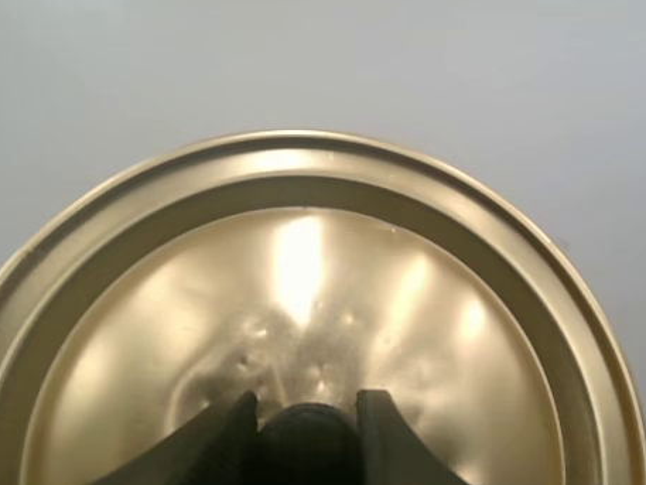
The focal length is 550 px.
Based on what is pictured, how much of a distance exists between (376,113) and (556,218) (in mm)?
152

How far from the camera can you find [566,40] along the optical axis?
0.396 meters

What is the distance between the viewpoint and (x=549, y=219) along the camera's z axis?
1.296 ft

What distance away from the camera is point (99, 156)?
1.308 feet

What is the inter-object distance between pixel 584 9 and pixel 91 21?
1.166 feet

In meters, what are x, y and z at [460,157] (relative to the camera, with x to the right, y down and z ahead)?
(0.099, -0.061, 0.396)

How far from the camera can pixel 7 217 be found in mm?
396

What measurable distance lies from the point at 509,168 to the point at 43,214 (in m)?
0.329

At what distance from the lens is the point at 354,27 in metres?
0.403

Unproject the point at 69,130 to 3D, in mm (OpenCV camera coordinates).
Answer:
(-176, -77, 402)

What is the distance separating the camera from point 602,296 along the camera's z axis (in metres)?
0.395

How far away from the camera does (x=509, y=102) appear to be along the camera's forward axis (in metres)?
0.396

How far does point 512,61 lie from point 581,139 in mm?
76

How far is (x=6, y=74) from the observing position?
1.339ft

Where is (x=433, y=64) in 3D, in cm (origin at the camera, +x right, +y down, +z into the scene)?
(8.0, -12.8, 39.9)

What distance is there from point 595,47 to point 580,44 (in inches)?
0.47

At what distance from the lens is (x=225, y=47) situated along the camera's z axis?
1.331 feet

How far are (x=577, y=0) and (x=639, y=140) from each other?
0.368ft
